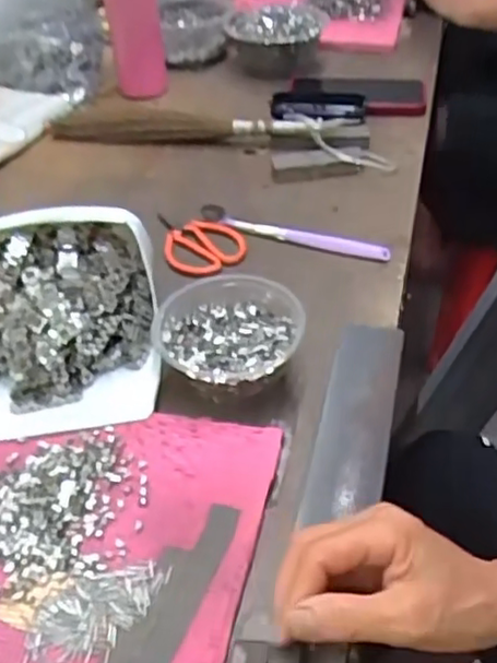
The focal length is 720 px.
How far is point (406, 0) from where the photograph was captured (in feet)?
3.708

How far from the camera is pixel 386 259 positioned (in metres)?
0.623

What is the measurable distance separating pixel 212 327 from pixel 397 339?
0.141 m

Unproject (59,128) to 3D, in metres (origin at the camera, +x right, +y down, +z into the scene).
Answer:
(-0.210, -0.227, 0.808)

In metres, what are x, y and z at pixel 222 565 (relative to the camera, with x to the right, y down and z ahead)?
(-0.015, 0.134, 0.412)

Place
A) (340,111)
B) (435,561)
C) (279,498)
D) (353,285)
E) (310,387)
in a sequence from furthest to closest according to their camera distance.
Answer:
(340,111), (353,285), (310,387), (279,498), (435,561)

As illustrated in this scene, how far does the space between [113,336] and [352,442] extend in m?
0.190

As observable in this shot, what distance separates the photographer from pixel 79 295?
0.523 m

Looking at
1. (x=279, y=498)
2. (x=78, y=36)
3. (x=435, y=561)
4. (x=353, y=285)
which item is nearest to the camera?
(x=435, y=561)

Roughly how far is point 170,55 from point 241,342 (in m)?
0.588

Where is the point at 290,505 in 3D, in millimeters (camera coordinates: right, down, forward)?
(26, 108, 446)

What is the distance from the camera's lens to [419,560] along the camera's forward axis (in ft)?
1.113

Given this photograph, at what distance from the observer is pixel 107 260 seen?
54.1cm

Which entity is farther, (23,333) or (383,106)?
(383,106)

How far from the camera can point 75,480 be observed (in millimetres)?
454

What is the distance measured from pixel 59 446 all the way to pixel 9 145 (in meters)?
0.442

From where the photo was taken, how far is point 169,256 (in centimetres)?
63.7

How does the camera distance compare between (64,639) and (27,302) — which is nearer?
(64,639)

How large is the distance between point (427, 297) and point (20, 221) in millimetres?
1151

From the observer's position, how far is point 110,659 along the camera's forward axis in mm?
375

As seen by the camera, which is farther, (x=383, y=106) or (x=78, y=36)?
(x=78, y=36)

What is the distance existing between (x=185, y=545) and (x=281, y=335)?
0.160 meters

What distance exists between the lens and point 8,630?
39.1 cm
